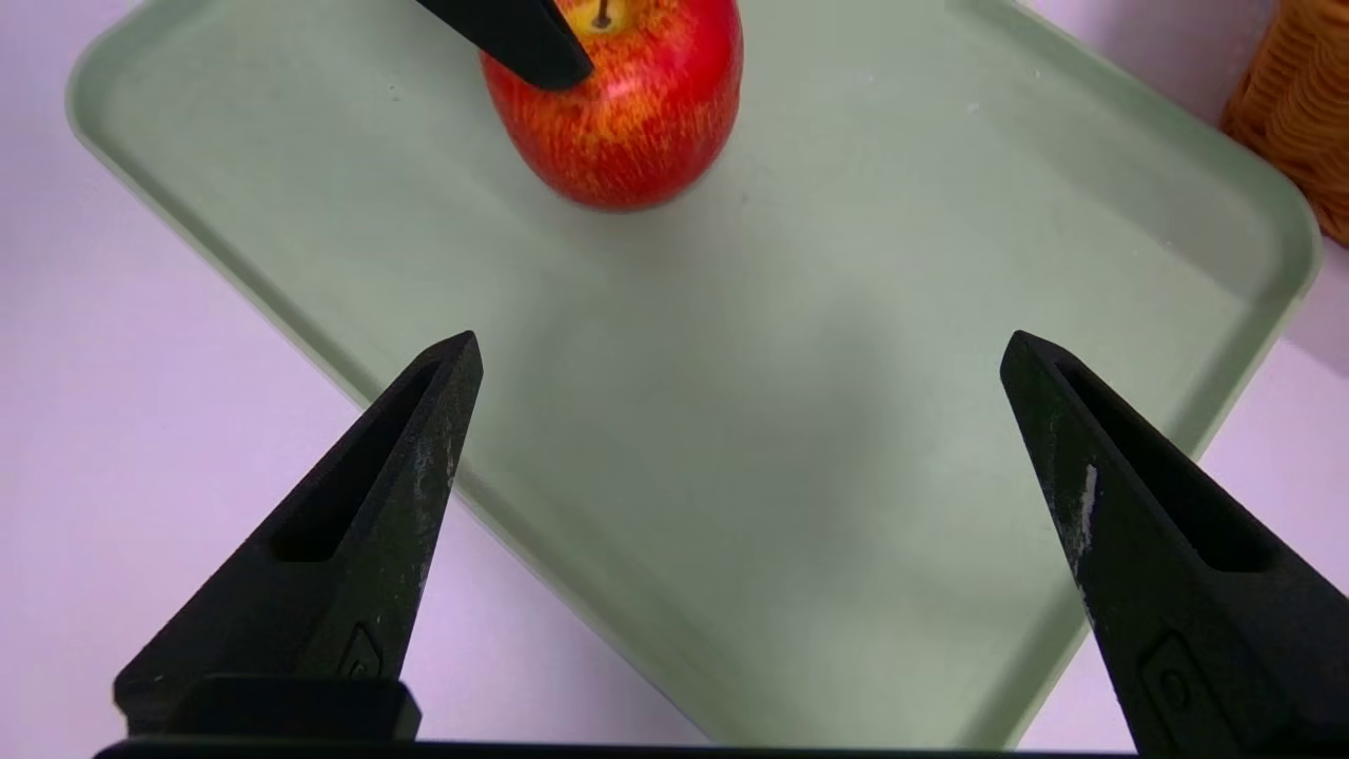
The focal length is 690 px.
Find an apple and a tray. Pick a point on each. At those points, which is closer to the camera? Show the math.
Apple: at (620, 138), depth: about 18.4 cm
Tray: at (746, 467), depth: about 21.9 cm
Depths: 18.4 < 21.9
Answer: apple
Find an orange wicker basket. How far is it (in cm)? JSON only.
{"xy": [1286, 117], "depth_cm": 22.3}
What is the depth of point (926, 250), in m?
0.242
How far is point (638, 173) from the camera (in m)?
0.192
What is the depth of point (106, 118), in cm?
24.7
